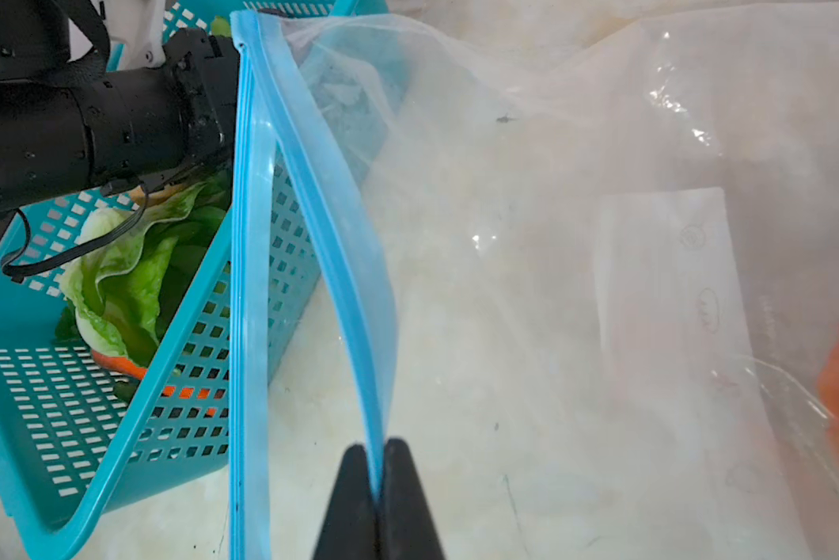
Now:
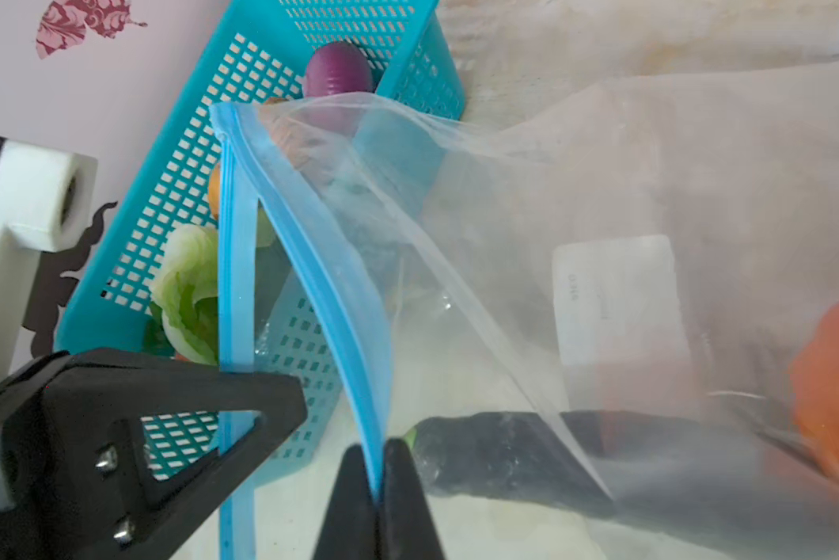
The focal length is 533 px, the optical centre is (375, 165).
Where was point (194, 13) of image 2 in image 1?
out of view
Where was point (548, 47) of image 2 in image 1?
[497, 20]
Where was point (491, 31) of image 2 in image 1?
[439, 3]
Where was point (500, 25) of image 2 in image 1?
out of view
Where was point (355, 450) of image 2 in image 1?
on the gripper
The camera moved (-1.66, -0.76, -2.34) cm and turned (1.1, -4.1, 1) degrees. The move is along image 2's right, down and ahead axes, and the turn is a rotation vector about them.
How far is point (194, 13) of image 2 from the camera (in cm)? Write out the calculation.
In image 1: out of view, so can't triangulate
Depth ~ 79.4 cm
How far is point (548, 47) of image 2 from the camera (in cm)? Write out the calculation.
In image 1: (497, 20)
Lens distortion: small, but non-square pixels can throw off triangulation
Depth ~ 37.4 cm
